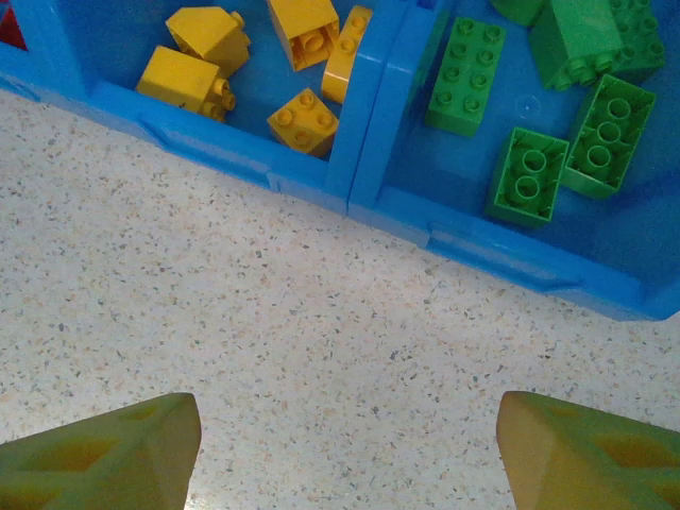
Input: Which image half, left or right, should the arm drop a lid in so it shares a side with the green brick located at (469, 68)?
Output: Right.
Input: If the gripper were lined up over the green brick located at (469, 68) but meant to reach the yellow brick located at (341, 63), which way should it shift in the image, right or left?
Output: Left.
